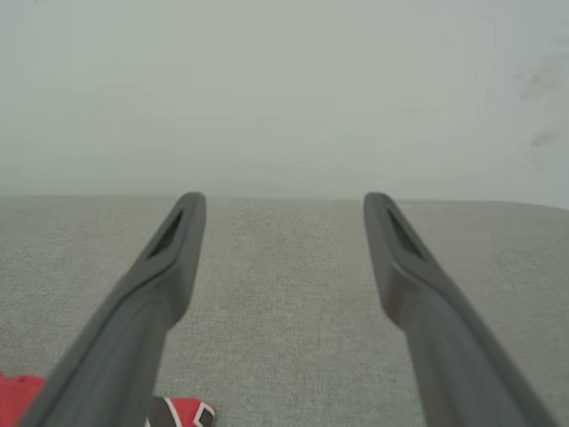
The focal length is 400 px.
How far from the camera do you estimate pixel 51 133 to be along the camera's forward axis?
662mm

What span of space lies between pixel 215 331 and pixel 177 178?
1.431ft

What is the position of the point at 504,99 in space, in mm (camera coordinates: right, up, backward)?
(319, 166, -571)

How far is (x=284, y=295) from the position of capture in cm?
31.9

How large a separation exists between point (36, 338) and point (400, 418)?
249mm

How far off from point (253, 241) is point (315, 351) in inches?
5.59

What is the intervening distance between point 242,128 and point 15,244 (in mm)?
349

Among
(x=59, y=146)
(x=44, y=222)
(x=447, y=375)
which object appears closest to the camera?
(x=447, y=375)

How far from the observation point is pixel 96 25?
57.4 centimetres

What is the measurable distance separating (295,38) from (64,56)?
0.363 meters

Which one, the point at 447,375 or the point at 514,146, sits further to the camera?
the point at 514,146

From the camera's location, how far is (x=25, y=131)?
26.17 inches

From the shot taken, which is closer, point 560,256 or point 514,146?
point 560,256

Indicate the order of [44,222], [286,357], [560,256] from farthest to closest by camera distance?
[44,222]
[560,256]
[286,357]

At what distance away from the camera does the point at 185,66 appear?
1.936ft

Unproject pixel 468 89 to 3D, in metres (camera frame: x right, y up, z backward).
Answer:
(0.266, 0.180, -0.569)

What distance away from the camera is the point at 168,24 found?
0.563 meters

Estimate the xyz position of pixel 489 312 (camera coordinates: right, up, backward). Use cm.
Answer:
(15.2, -7.3, -30.5)

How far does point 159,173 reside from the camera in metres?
0.677

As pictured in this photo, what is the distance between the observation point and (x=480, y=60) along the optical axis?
0.549m

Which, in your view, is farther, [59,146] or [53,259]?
[59,146]

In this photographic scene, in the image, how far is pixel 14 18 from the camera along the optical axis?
57.9cm

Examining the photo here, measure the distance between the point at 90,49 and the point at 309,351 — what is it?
0.564 metres
